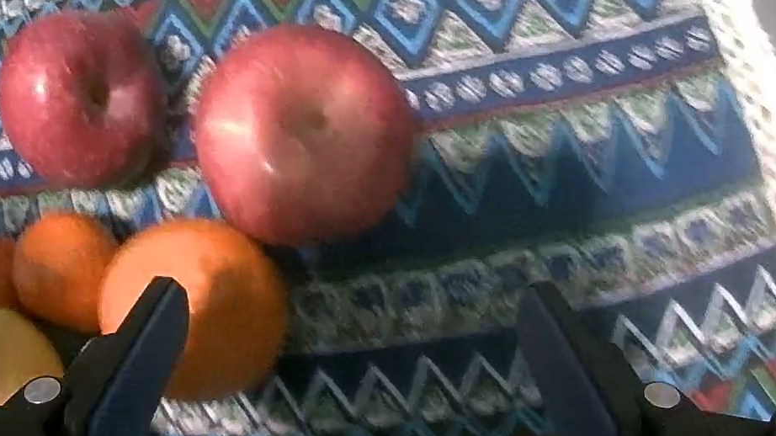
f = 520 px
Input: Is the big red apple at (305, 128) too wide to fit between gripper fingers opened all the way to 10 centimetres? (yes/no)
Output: No
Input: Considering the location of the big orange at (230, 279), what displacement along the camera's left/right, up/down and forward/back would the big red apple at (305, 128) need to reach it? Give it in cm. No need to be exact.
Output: Left by 2 centimetres, down by 4 centimetres, back by 0 centimetres
